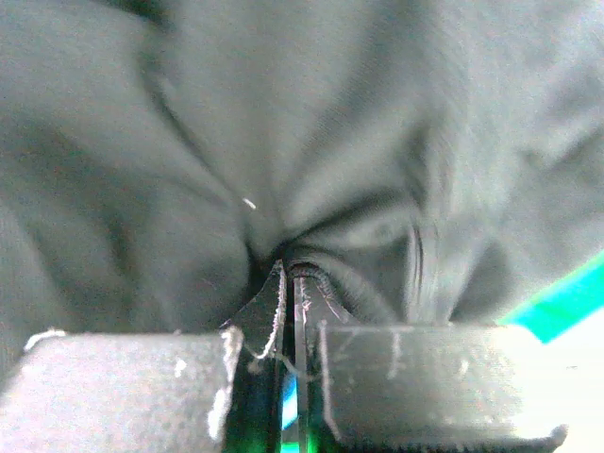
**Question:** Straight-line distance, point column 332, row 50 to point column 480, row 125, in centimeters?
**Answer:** 6.8 cm.

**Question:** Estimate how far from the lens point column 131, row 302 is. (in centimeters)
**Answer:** 14.5 cm.

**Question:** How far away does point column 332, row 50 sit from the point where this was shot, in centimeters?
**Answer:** 13.4 cm.

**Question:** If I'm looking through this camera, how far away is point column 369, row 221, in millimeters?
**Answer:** 152 mm.

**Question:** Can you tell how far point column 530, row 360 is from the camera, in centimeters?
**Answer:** 3.3 cm.

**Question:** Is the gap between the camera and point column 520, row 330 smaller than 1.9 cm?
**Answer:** No.

